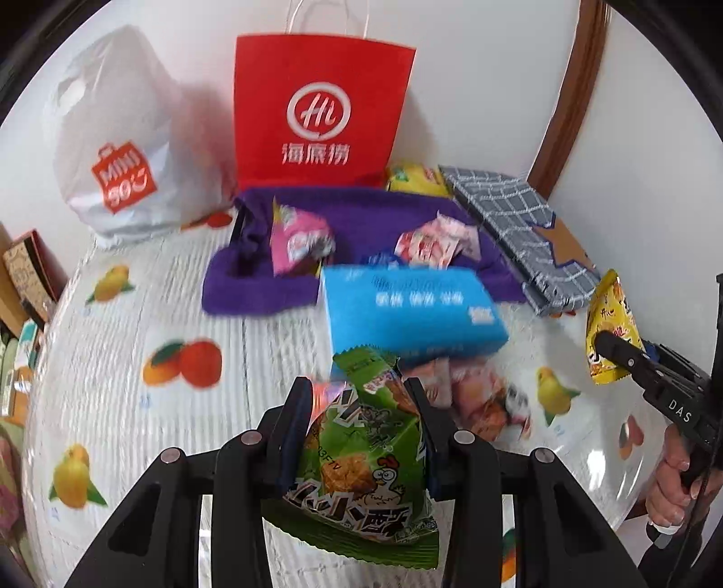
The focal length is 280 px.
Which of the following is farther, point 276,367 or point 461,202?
point 461,202

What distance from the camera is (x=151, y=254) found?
291mm

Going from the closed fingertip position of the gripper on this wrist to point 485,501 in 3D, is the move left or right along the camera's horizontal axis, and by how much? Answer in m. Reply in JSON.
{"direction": "right", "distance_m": 0.030}

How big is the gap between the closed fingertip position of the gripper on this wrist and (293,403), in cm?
4.4

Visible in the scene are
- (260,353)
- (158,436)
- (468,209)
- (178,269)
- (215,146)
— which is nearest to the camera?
(158,436)

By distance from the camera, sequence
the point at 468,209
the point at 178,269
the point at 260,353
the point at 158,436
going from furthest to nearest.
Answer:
the point at 468,209 > the point at 178,269 > the point at 260,353 > the point at 158,436

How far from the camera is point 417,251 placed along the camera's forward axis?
323mm

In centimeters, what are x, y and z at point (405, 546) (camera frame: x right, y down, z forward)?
(1.6, 7.8, 6.8)

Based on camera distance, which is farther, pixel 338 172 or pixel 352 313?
pixel 338 172

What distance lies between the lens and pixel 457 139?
0.466 m

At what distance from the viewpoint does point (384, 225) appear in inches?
15.29

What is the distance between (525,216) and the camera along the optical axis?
0.456 meters

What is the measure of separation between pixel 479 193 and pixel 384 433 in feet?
1.688

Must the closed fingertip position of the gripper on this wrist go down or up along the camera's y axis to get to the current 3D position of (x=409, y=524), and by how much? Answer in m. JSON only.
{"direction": "down", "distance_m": 0.032}

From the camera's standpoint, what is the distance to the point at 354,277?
0.224 m

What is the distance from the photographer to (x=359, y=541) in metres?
0.070

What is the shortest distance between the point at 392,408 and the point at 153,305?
0.933ft

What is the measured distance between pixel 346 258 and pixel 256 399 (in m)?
0.193

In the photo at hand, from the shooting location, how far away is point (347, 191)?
0.389 metres

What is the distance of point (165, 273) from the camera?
0.900 feet

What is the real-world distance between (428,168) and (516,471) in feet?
1.763

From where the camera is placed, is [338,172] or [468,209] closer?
[338,172]

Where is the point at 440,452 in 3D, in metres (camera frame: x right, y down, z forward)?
(0.024, 0.039, 0.070)

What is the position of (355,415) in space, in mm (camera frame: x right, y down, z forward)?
(0, 32, 84)

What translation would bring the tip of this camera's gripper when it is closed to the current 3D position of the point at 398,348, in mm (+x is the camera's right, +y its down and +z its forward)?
(30, -11, 62)

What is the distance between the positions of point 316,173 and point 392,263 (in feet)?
0.620

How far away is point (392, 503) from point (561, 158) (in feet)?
2.555
